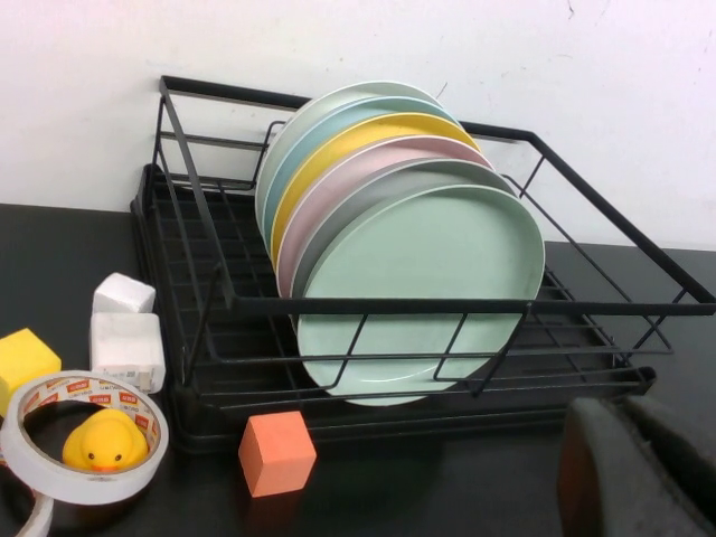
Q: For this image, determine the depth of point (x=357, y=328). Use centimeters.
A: 47.0 centimeters
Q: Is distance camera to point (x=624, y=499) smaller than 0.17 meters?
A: yes
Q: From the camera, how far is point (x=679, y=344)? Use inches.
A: 30.8 inches
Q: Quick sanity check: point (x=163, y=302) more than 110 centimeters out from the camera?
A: no
